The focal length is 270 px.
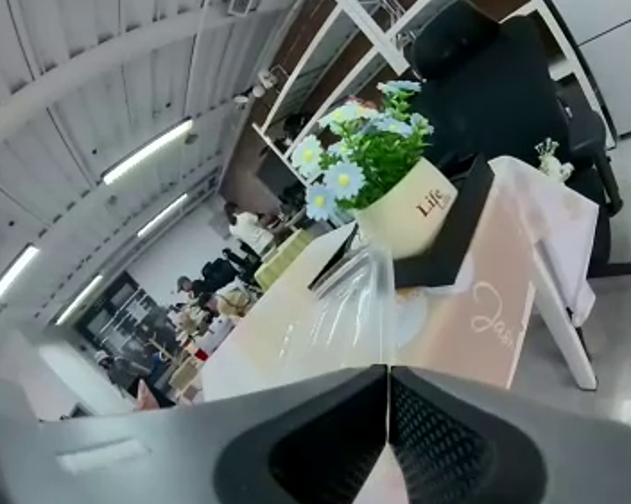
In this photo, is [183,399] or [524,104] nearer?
[524,104]

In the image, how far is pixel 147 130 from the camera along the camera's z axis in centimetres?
307.8

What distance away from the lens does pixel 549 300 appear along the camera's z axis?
40.1 centimetres

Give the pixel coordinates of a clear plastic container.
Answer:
(350,286)

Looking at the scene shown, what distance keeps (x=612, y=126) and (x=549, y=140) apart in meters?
1.172

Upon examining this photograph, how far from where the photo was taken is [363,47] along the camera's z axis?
218.4cm

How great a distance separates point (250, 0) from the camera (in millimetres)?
1860

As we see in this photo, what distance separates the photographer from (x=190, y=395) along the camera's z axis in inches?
57.69

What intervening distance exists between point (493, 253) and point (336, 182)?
0.670 ft

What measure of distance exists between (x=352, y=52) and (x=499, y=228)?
279.0cm

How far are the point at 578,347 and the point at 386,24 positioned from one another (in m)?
2.652

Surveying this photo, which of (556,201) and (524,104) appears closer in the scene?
(556,201)

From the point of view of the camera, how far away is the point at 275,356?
465mm

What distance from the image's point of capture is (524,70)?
56.8 cm

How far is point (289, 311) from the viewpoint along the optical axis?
0.595 m

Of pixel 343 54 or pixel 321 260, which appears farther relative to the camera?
pixel 343 54

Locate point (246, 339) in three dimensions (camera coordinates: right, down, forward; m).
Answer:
(-0.179, 0.220, 0.694)

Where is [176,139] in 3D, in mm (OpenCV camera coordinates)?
(-2122, -1606, 3831)
